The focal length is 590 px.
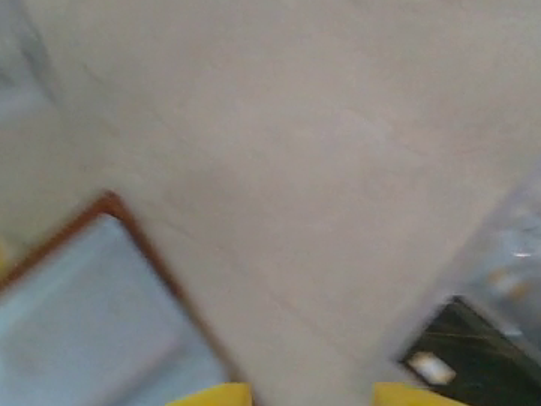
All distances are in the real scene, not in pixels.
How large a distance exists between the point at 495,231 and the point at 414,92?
66 millimetres

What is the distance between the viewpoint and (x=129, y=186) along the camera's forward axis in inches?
10.50

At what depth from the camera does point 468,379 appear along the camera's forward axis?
188mm

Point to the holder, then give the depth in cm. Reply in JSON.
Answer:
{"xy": [77, 333], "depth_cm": 24.7}

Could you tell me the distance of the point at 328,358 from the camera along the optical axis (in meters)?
0.230

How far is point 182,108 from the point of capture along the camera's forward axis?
0.268 m

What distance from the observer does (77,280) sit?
9.94 inches

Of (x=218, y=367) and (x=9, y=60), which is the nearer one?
(x=9, y=60)

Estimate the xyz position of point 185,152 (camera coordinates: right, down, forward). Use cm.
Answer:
(-3.8, -2.3, 26.3)

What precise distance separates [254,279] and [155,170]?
6.8 cm

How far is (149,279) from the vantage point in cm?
24.5

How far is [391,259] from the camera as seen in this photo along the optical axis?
231 mm

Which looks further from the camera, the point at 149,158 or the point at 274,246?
the point at 149,158

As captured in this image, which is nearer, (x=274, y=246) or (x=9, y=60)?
(x=9, y=60)

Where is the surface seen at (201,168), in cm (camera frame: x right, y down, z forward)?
(-3.0, -1.5, 26.0)

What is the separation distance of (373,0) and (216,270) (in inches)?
5.36

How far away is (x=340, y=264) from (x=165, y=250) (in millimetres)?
76

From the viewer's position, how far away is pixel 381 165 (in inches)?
9.46
